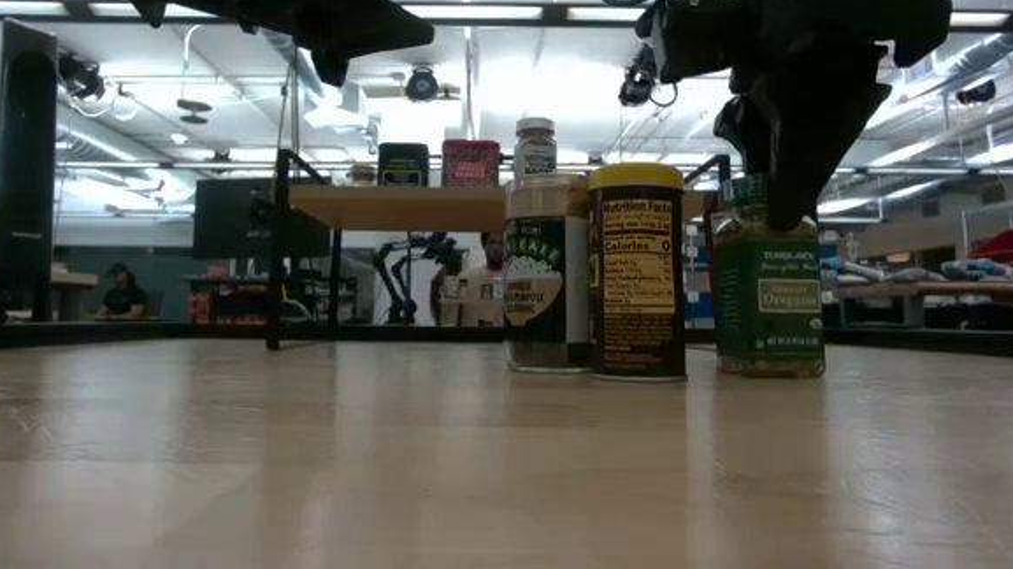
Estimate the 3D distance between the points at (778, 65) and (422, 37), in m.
0.26
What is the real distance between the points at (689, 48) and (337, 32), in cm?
24.9
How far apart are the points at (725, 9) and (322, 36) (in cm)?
30.2
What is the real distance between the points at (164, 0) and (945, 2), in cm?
48.3
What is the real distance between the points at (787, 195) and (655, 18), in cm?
12.5
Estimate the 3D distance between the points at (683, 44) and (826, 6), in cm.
8.5
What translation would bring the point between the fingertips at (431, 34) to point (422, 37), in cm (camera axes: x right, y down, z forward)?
-0.6, 0.5, -0.6
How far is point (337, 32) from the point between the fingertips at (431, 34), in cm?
7.4
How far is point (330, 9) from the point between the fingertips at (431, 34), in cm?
7.8
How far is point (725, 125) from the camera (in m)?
0.36
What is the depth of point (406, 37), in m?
0.45
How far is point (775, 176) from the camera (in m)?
0.30
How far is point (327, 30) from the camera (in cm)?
45.3
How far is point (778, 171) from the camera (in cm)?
29.6
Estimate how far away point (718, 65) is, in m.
0.35
